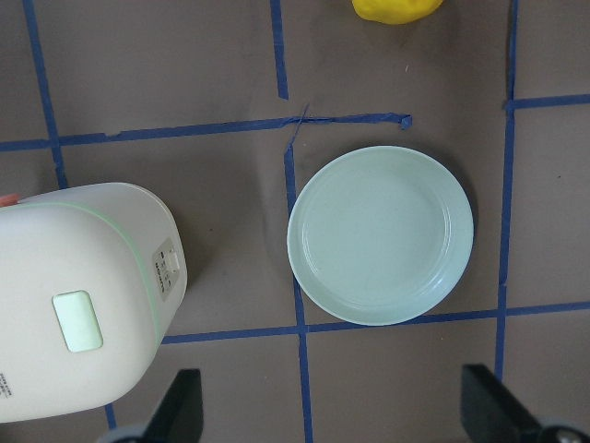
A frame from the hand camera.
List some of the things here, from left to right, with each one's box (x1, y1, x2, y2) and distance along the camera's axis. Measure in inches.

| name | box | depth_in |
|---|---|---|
| white rice cooker | [0, 183, 187, 423] | 11.6 |
| light green plate | [288, 146, 474, 325] | 18.6 |

